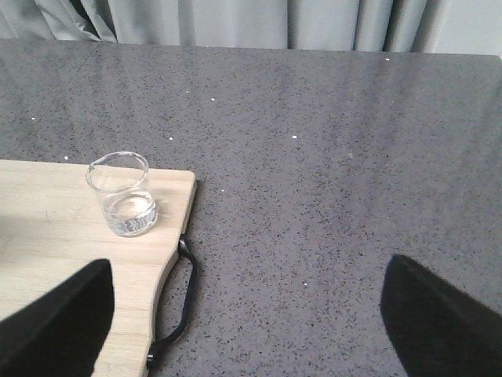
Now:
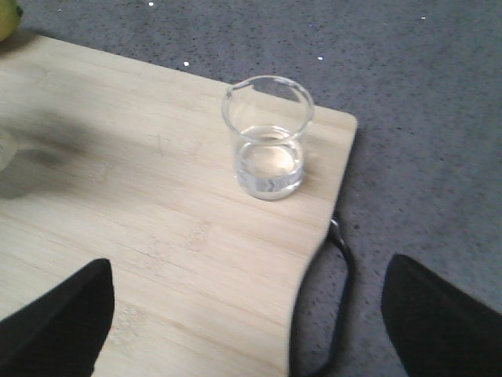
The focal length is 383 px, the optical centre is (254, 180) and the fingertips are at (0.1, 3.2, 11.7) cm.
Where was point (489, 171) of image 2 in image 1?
[284, 191]
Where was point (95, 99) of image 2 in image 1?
out of view
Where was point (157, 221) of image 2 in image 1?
[49, 268]
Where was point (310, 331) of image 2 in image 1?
[171, 315]
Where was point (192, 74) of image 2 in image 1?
[70, 163]
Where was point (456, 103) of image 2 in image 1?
[264, 153]
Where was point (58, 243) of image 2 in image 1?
out of view
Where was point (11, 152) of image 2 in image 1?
out of view
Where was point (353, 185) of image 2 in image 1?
[197, 217]
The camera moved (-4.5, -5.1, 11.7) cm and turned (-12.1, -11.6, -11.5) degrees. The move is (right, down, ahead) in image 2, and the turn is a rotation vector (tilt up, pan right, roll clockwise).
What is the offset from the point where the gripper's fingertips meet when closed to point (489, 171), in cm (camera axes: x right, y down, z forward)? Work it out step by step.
In image 1: (284, 191)
Lens distortion: small
With the camera's turn undone = (284, 191) rotated by (12.1, 11.6, 11.5) degrees = (371, 123)
Shift in x = 371 - 489 = -118 px
Pixels from centre = 371 - 254 = 117 px
Depth = (focal length · move right - pixels from centre · move ahead) / shift = (383 · (-4.5) - 117 · 11.7) / (-118) = (-1723.5 - 1368.9) / (-118) = -3092.4 / (-118) = 26.2 cm
Right of the camera ≈ 15.9 cm
Down from the camera ≈ -0.6 cm
Offset = (right, down, depth) - fingertips = (15.9, -0.6, 26.2) - (0.1, 3.2, 11.7) = (15.8, -3.8, 14.5) cm
Would closing now pinch that exact spot? no
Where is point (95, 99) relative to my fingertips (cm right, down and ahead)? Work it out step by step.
In image 1: out of view, so can't triangulate
Estimated depth ≈ 29.2 cm
Right of the camera = (x - centre x) · depth / focal length = (95 - 254) · 29.2 / 383 = -12.1 cm
Down from the camera = (y - centre y) · depth / focal length = (99 - 180) · 29.2 / 383 = -6.2 cm
Offset = (right, down, depth) - fingertips = (-12.1, -6.2, 29.2) - (0.1, 3.2, 11.7) = (-12.2, -9.4, 17.5) cm
Would closing now pinch that exact spot? no
